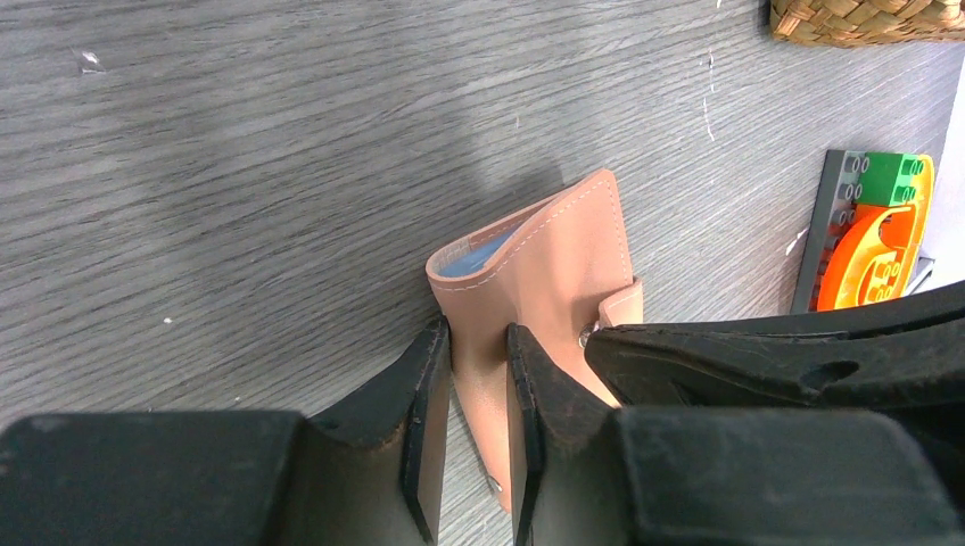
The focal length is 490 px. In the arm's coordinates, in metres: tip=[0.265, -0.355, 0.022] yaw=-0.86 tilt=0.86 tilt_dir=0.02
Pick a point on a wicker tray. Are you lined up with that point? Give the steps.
Wicker tray: pixel (846, 23)
Spot straight below the gripper: (471, 334)
Error right in the picture ≈ 0.166 m
Error up in the picture ≈ 0.105 m
Picture right, in the arm's axes = (cos(yaw), sin(yaw)) = (cos(-0.86), sin(-0.86)) = (0.652, -0.758)
Picture up, in the arm's axes = (-sin(yaw), cos(yaw)) = (0.758, 0.652)
Move = error right × picture right + error up × picture up = 0.166 × (0.652, -0.758) + 0.105 × (0.758, 0.652) = (0.188, -0.057) m
Goal = tip + move = (0.265, -0.355) + (0.188, -0.057) = (0.453, -0.412) m
Length of the move = √(0.188² + (-0.057)²) = 0.196 m
Lined up (within 0.02 m)? 0.196 ≥ 0.02, so no
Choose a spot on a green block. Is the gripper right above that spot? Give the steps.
Green block: pixel (892, 167)
Spot straight below the gripper: (471, 334)
Error right in the picture ≈ 0.294 m
Error up in the picture ≈ 0.046 m
Picture right, in the arm's axes = (cos(yaw), sin(yaw)) = (cos(-0.86), sin(-0.86)) = (0.652, -0.758)
Picture up, in the arm's axes = (-sin(yaw), cos(yaw)) = (0.758, 0.652)
Move = error right × picture right + error up × picture up = 0.294 × (0.652, -0.758) + 0.046 × (0.758, 0.652) = (0.227, -0.193) m
Goal = tip + move = (0.265, -0.355) + (0.227, -0.193) = (0.492, -0.548) m
Length of the move = √(0.227² + (-0.193)²) = 0.298 m
Lined up (within 0.02 m)? 0.298 ≥ 0.02, so no
